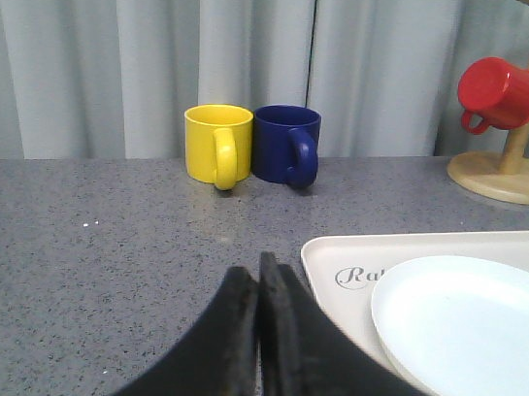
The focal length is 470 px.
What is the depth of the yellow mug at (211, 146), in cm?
60.7
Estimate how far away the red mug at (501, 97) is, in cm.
57.4
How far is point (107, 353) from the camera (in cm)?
34.9
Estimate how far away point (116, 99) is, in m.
0.661
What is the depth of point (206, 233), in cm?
50.3
